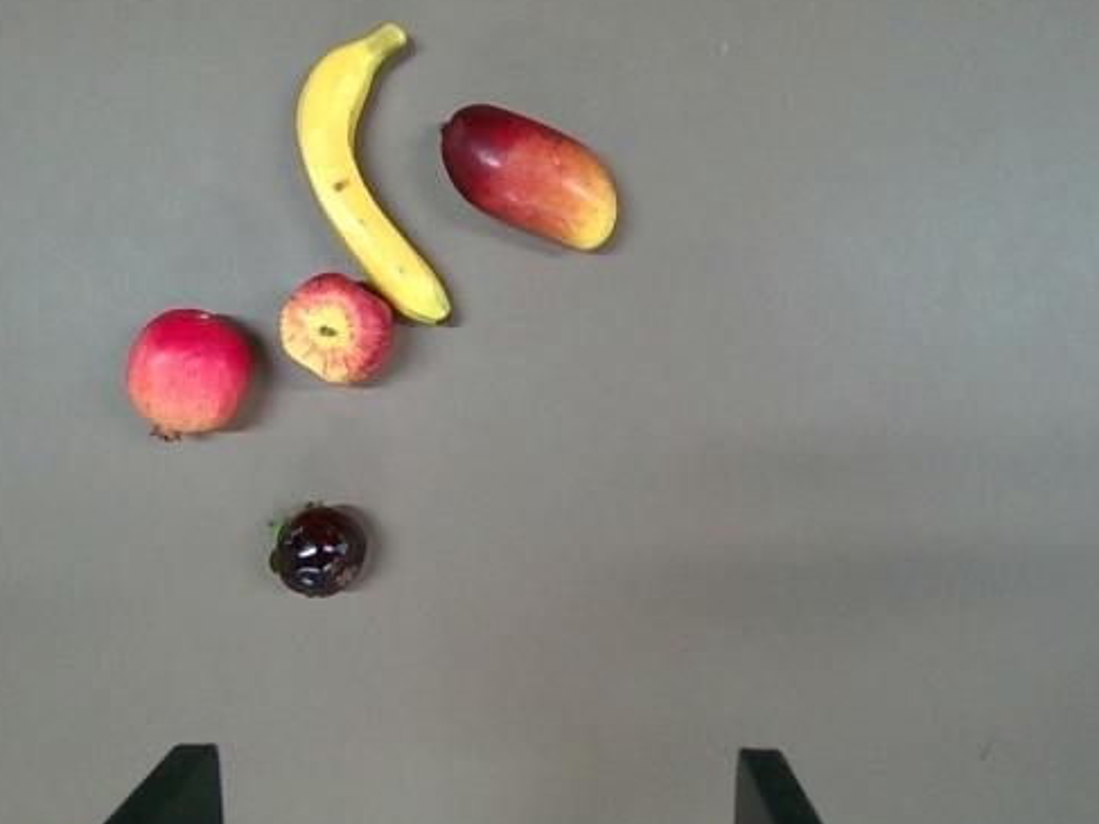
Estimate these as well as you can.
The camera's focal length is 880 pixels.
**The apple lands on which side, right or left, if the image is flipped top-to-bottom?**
left

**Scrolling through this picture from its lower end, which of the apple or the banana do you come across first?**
the apple

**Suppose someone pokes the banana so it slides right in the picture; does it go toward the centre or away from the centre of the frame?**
toward the centre

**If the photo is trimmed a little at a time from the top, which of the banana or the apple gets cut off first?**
the banana

